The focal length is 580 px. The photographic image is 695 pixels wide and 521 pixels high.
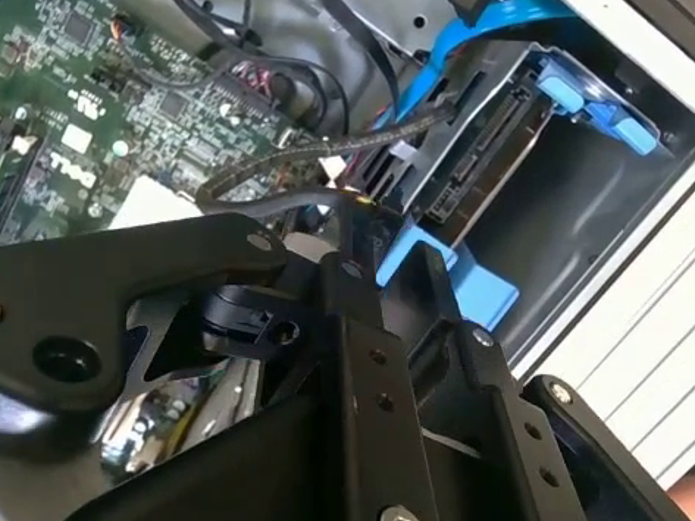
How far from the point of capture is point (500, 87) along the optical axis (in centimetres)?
20.2

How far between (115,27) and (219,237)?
24.0cm

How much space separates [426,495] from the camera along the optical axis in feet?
0.235

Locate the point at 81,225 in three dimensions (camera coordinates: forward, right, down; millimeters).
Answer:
(348, -157, -21)

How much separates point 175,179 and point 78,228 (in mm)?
67

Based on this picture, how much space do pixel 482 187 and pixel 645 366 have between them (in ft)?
0.928

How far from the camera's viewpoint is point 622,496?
0.095 meters

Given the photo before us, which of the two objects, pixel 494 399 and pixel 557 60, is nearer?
pixel 494 399

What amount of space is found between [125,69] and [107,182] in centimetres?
6.5

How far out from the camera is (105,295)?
81mm

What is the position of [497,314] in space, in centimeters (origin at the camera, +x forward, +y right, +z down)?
(22.5, 5.8, 2.1)

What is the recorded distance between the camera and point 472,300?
22.3 centimetres

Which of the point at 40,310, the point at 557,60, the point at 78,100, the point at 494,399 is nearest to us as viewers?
the point at 40,310

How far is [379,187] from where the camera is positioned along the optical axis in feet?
0.902

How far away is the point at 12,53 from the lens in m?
0.311

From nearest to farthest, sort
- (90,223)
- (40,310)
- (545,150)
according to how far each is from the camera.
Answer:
(40,310) < (545,150) < (90,223)

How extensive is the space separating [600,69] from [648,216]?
0.175 feet

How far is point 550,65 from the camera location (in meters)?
0.191

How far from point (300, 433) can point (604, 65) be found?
0.170 meters

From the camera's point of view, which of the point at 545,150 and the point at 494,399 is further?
the point at 545,150

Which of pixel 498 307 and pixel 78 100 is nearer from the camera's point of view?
pixel 498 307

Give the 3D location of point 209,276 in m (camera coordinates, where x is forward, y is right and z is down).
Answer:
(0.098, -0.023, 0.003)

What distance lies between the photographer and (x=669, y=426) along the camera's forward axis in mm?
436
